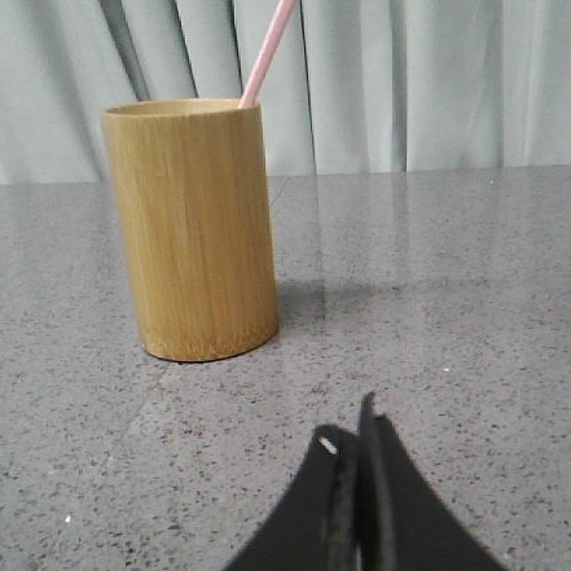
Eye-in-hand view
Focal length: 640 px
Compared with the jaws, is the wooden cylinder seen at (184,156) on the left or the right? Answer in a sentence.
To grasp the wooden cylinder seen at (184,156), the jaws have to slide left.

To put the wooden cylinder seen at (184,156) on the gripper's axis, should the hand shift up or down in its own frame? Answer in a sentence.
In the gripper's frame, the vertical direction toward the wooden cylinder seen at (184,156) is up.

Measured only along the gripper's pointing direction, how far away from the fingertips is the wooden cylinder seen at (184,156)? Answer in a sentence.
Along where the gripper points, the separation between its tips and the wooden cylinder seen at (184,156) is 8.2 inches.

